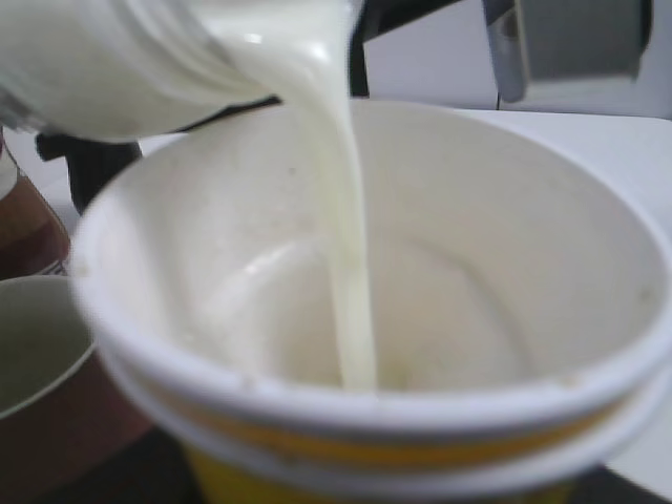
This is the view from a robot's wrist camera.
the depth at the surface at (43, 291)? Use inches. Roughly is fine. It's 8 in away.
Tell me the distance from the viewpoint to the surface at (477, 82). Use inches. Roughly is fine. The depth is 25 in.
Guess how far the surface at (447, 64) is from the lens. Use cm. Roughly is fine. Estimated at 65 cm.
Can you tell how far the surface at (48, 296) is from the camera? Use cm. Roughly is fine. About 20 cm.
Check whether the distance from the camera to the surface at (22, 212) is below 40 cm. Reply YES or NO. YES
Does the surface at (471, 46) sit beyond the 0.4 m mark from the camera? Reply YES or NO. YES
